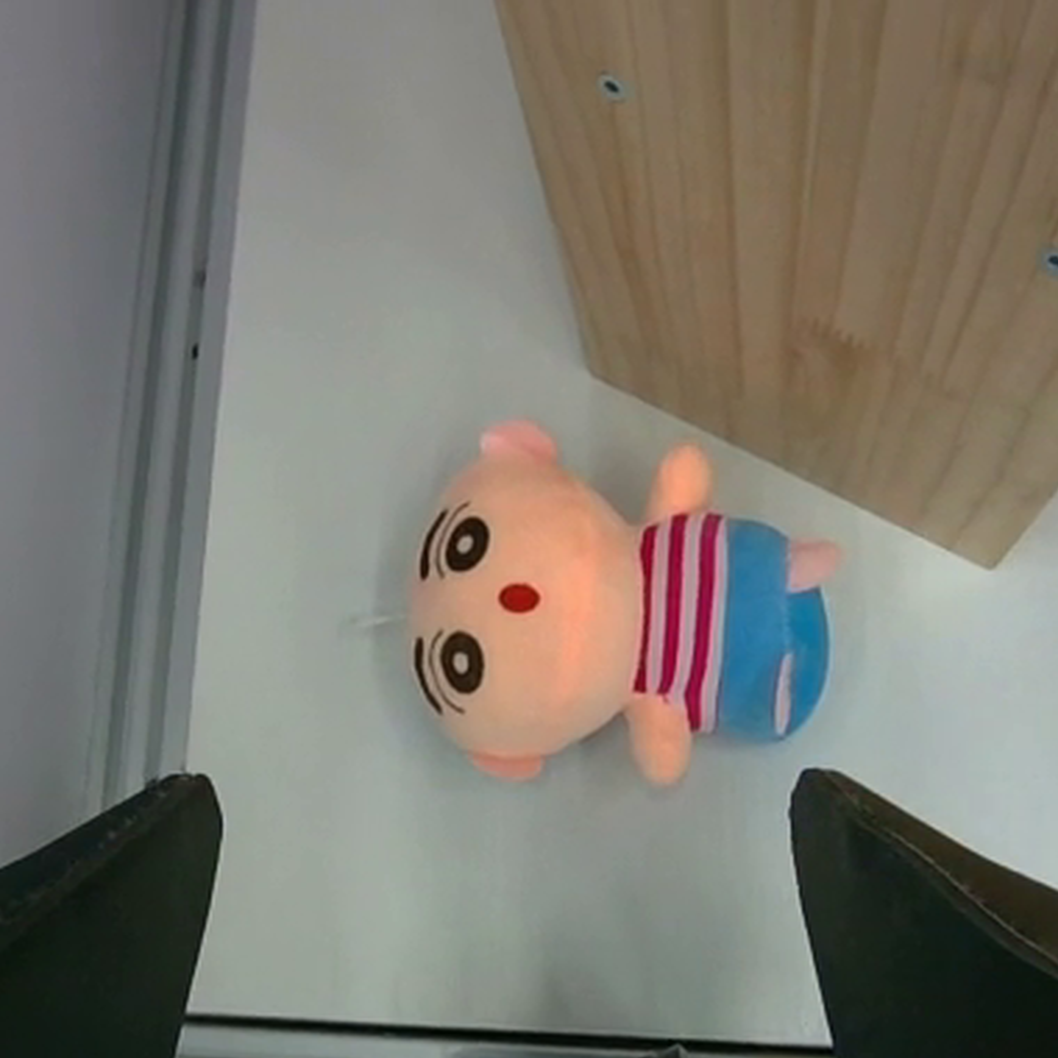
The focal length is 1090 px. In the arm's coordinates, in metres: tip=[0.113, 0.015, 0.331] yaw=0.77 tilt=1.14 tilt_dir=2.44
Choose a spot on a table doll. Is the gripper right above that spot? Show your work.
Table doll: pixel (588, 619)
Going straight down, the gripper lands at: (663, 901)
Error right in the picture ~ -0.017 m
Error up in the picture ~ 0.097 m
Picture right, in the arm's axes = (cos(yaw), sin(yaw)) = (cos(0.77), sin(0.77)) = (0.718, 0.696)
Picture up, in the arm's axes = (-sin(yaw), cos(yaw)) = (-0.696, 0.718)
Move = error right * picture right + error up * picture up = -0.017 * (0.718, 0.696) + 0.097 * (-0.696, 0.718) = (-0.080, 0.058) m
Goal = tip + move = (0.113, 0.015) + (-0.080, 0.058) = (0.033, 0.073) m
Length of the move = sqrt((-0.080)**2 + 0.058**2) = 0.099 m
Lined up (within 0.02 m)? 0.099 >= 0.02, so no
